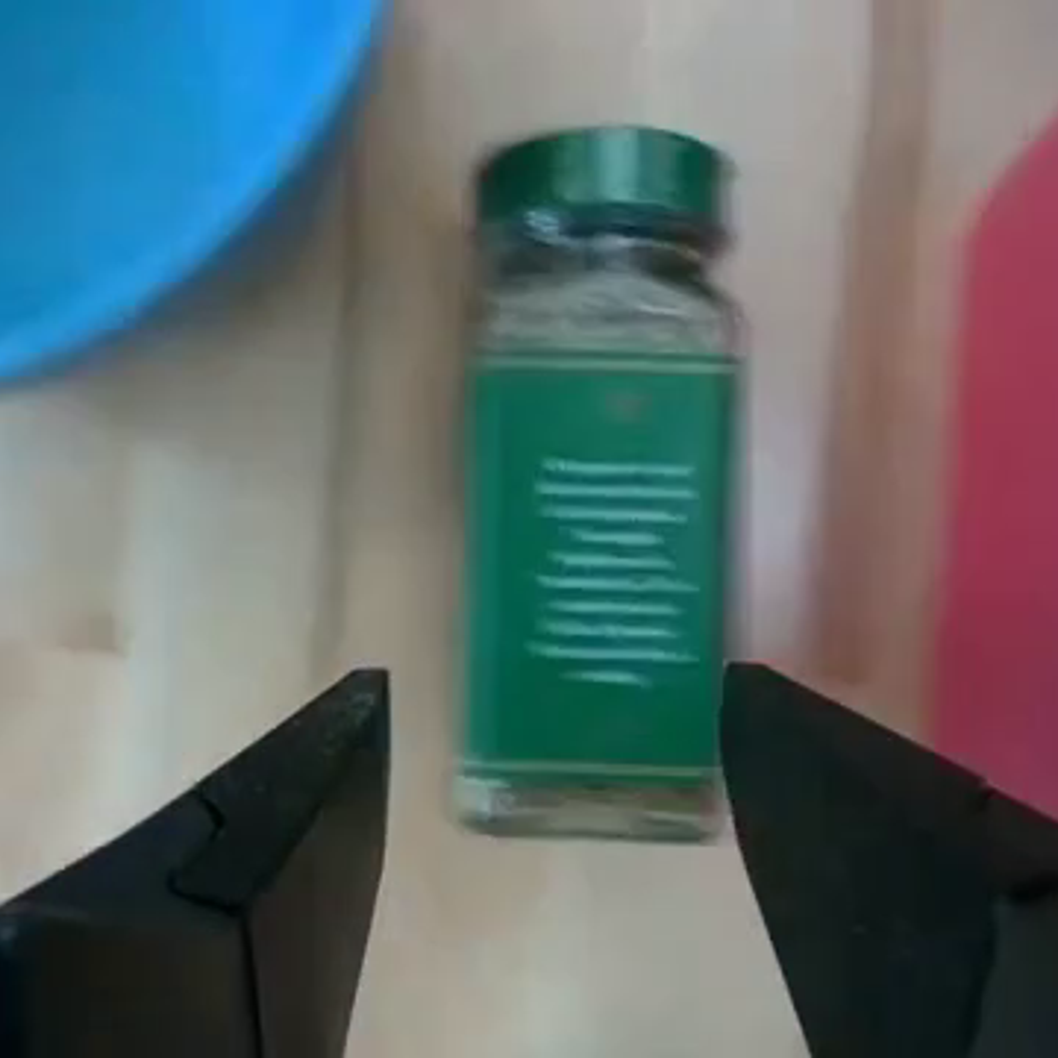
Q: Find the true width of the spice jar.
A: 39 mm.
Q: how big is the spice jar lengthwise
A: 104 mm.
